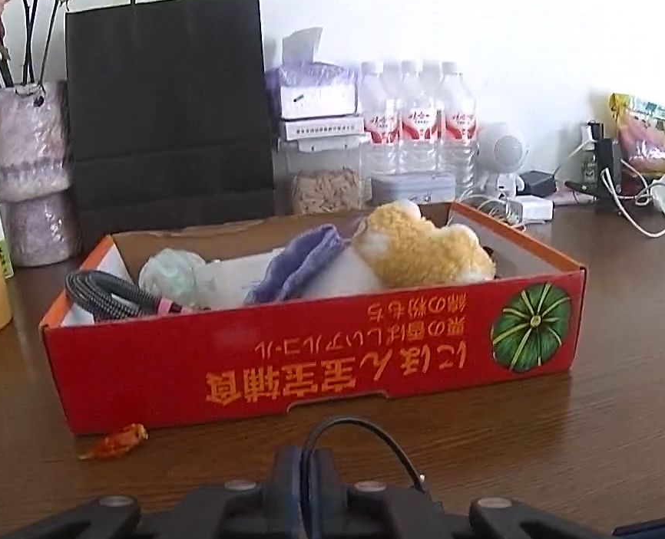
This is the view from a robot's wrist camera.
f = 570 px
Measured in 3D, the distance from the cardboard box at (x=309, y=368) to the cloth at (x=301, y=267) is 72 mm.
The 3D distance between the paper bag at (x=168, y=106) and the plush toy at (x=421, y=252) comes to 461 mm.
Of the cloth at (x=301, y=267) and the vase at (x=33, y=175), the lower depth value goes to the cloth.
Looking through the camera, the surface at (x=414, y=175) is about 780 mm away.
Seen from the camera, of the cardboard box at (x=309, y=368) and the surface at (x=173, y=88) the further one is the surface at (x=173, y=88).
